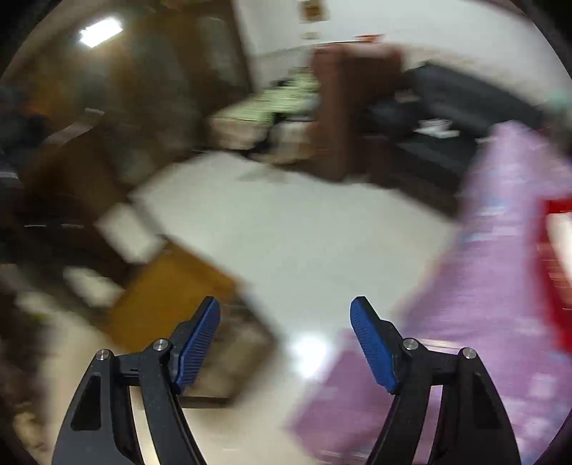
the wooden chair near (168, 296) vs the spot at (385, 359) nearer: The spot at (385, 359).
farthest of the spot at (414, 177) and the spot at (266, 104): The spot at (266, 104).
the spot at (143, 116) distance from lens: 177.7 cm.
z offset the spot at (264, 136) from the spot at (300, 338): 61.1 cm.
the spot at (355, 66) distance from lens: 84.5 cm.
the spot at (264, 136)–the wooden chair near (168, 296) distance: 132.3 cm.
